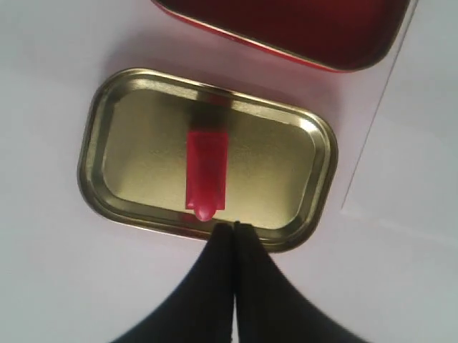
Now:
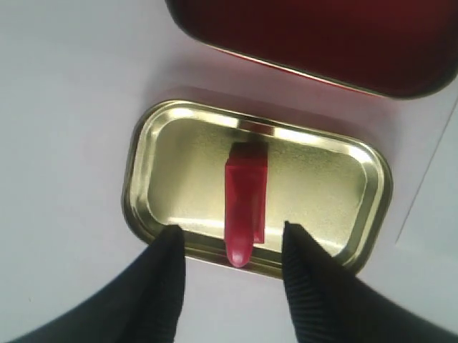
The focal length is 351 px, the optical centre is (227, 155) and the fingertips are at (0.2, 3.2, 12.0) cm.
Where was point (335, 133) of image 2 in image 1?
[287, 104]
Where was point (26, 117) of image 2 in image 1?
out of view
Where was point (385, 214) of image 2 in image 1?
[331, 181]
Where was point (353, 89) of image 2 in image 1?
[304, 61]
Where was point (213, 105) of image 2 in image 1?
[175, 74]
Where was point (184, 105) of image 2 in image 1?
[146, 75]
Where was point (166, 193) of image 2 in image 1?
[124, 165]
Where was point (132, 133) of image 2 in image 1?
[90, 103]
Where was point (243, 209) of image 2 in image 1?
[205, 178]
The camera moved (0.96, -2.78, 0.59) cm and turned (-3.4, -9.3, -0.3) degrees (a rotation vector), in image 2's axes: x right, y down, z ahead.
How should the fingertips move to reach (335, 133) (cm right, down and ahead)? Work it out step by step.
Match in image 1: (287, 104)
Lens distortion: small
Without the rotation = (287, 104) rotated by (3.4, 9.3, 0.3) degrees = (349, 80)
Parallax in y = 80 - 133 = -53 px
Pixels from centre = 80 - 155 = -75 px
Depth = (focal length * move down - pixels from centre * move ahead) / parallax = (351 * (-2.78) - (-75) * 0.59) / (-53) = (-975.78 - (-44.25)) / (-53) = -931.53 / (-53) = 17.6 cm
Right of the camera = (x - centre x) * depth / focal length = (335 - 227) * 17.6 / 351 = 5.4 cm
Down from the camera = (y - centre y) * depth / focal length = (133 - 155) * 17.6 / 351 = -1.1 cm
From the fingertips = (right, down, depth) - fingertips = (5.4, -1.1, 17.6) - (0.2, 3.2, 12.0) = (5.2, -4.3, 5.6) cm
Between the fingers? no
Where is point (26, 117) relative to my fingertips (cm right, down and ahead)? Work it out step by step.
Match in image 1: out of view, so can't triangulate
Depth: about 20.2 cm
Right of the camera: about -11.4 cm
Down from the camera: about -2.2 cm
From the fingertips = (right, down, depth) - fingertips = (-11.4, -2.2, 20.2) - (0.2, 3.2, 12.0) = (-11.6, -5.4, 8.2) cm
Between the fingers? no
